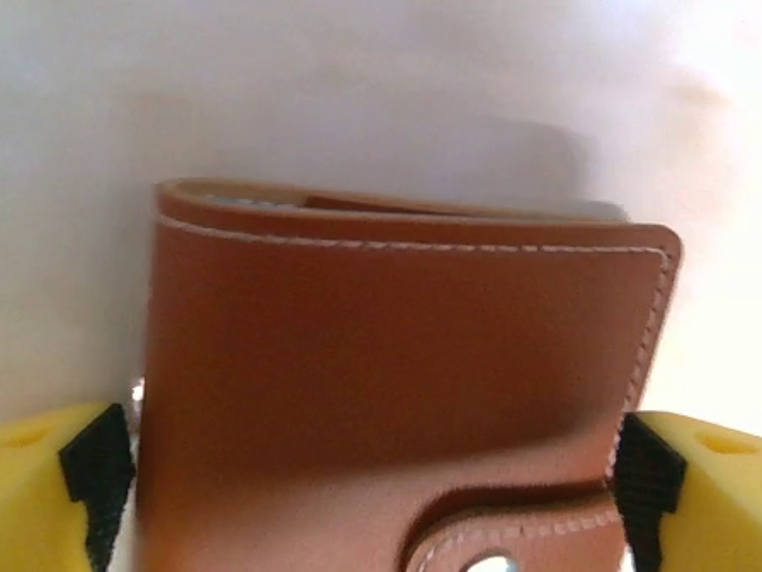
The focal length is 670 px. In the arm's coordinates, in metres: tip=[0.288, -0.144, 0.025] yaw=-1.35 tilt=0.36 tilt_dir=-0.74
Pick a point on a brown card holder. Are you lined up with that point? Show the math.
Brown card holder: at (397, 378)
Where the gripper would land: (373, 440)
Error right in the picture ≈ 0.001 m
Error up in the picture ≈ 0.013 m
Picture right, in the arm's axes = (cos(yaw), sin(yaw)) = (cos(-1.35), sin(-1.35)) = (0.219, -0.976)
Picture up, in the arm's axes = (-sin(yaw), cos(yaw)) = (0.976, 0.219)
Move = error right × picture right + error up × picture up = 0.001 × (0.219, -0.976) + 0.013 × (0.976, 0.219) = (0.013, 0.002) m
New position = tip + move = (0.288, -0.144) + (0.013, 0.002) = (0.301, -0.142) m
Length of the move = √(0.013² + 0.002²) = 0.013 m
Lined up (within 0.02 m)? 0.013 < 0.02, so yes
